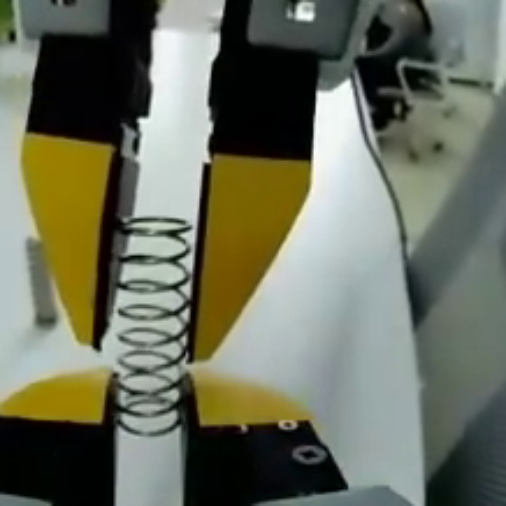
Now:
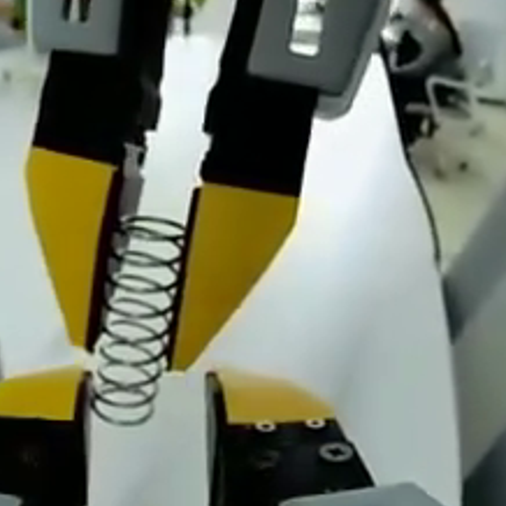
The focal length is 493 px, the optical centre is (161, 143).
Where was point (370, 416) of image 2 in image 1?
[337, 414]
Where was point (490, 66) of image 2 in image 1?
[461, 47]
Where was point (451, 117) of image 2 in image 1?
[423, 99]
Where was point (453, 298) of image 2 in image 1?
[416, 283]
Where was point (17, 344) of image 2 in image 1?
out of view
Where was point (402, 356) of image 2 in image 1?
[366, 343]
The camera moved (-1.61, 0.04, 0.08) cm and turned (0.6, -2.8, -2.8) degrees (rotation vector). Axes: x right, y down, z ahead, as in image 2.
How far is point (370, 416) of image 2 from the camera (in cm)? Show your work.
In image 1: (337, 414)
Lens distortion: too large to triangulate
Estimated depth: about 20.5 cm
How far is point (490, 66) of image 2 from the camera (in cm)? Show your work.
In image 1: (461, 47)
Lens distortion: too large to triangulate
Estimated depth: about 371.2 cm
